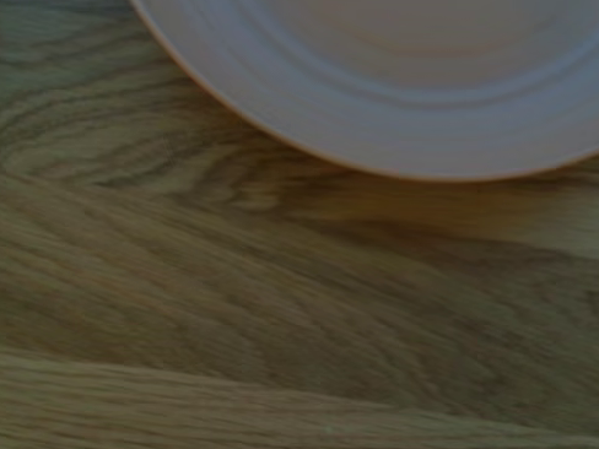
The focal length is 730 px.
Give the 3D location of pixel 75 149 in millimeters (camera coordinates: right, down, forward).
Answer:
(-65, -22, 220)

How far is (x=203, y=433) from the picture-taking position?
0.702ft

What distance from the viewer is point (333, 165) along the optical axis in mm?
217

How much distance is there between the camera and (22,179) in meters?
0.220

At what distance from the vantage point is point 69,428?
8.48 inches

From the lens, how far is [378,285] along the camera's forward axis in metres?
0.214

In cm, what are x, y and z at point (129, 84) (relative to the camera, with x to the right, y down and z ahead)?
(-5.0, -4.1, 22.0)

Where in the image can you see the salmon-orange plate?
[419, 43]

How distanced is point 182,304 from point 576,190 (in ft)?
0.394

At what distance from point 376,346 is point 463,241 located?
40 millimetres

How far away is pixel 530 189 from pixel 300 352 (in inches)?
3.26

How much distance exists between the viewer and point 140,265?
0.713 feet

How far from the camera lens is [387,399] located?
0.212 meters

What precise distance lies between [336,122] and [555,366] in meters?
0.095

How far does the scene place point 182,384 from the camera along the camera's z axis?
215mm
